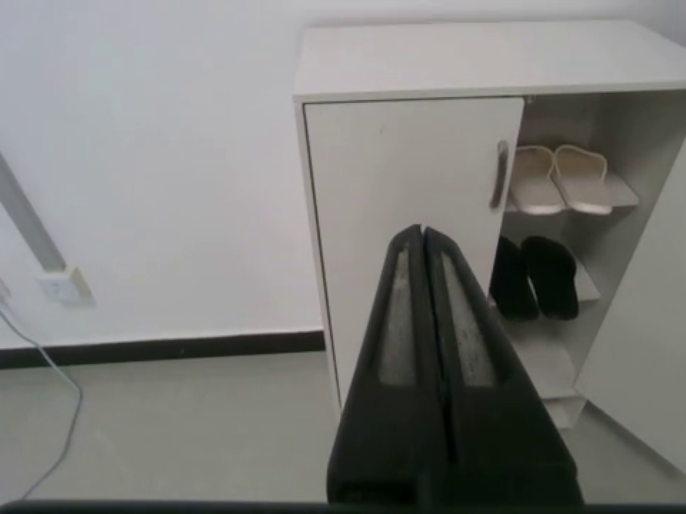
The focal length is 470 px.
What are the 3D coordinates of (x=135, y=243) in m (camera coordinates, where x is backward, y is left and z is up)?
(-1.121, 0.480, 0.031)

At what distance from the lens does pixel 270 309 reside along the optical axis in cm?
126.6

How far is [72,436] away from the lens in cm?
122.9

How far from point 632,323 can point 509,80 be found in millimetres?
552

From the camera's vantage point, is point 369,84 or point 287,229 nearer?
point 369,84

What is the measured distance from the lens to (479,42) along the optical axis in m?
0.713

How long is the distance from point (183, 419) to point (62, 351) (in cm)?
40.7

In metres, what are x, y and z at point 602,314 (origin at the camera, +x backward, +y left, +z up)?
(-0.920, -0.536, -0.120)

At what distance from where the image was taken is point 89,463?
117.2cm

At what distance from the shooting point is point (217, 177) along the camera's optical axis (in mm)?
1012

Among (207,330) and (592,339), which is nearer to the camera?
(592,339)

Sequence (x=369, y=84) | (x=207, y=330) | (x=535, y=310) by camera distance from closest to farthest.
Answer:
(x=369, y=84) → (x=535, y=310) → (x=207, y=330)

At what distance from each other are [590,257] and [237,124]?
0.785 m

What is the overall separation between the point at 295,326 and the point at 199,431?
0.357 metres

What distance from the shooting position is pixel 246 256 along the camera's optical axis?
1149 millimetres

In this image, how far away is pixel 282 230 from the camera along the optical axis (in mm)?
1102

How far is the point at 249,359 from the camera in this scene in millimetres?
1357

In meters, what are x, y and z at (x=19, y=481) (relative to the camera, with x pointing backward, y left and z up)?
(-1.154, 0.760, -0.532)

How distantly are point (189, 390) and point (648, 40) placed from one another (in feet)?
4.237

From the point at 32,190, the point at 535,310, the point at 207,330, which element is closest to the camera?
the point at 535,310

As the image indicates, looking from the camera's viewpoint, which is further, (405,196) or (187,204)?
(187,204)

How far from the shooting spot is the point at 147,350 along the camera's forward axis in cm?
134.7

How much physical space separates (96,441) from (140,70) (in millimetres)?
907
